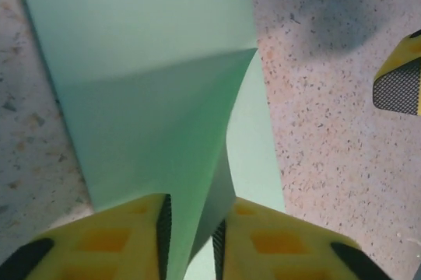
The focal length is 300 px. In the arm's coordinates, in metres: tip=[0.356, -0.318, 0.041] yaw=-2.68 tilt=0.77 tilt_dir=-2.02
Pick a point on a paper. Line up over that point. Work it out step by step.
Paper: pixel (149, 27)
Where the gripper would land: (147, 185)
Error right in the picture ≈ 0.000 m
Error up in the picture ≈ 0.059 m
Picture right, in the arm's axes = (cos(yaw), sin(yaw)) = (cos(-2.68), sin(-2.68)) = (-0.895, -0.445)
Picture up, in the arm's axes = (-sin(yaw), cos(yaw)) = (0.445, -0.895)
Move = error right × picture right + error up × picture up = 0.000 × (-0.895, -0.445) + 0.059 × (0.445, -0.895) = (0.026, -0.053) m
New position = tip + move = (0.356, -0.318) + (0.026, -0.053) = (0.382, -0.371) m
Length of the move = √(0.026² + (-0.053)²) = 0.059 m
Lined up before the move (within 0.02 m)? 0.059 ≥ 0.02, so no
